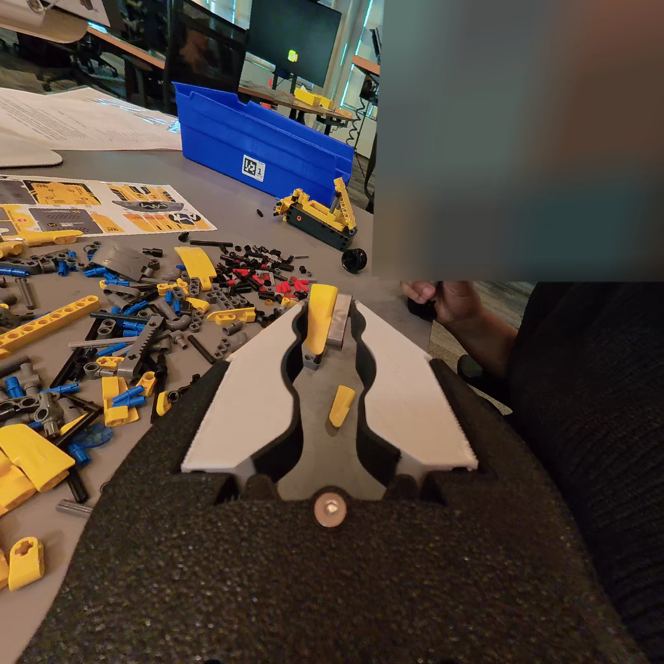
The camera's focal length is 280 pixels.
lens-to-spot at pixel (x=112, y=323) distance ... 0.197 m
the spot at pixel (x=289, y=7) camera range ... 4.467 m
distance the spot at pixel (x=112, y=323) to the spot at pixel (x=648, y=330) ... 0.329 m
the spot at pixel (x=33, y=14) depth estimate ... 0.253 m
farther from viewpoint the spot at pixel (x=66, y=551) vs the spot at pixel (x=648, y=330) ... The spot at pixel (x=648, y=330)
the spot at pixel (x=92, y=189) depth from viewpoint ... 0.325 m
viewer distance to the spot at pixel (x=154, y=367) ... 0.184 m
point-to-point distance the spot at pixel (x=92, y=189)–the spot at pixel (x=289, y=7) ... 6.535 m
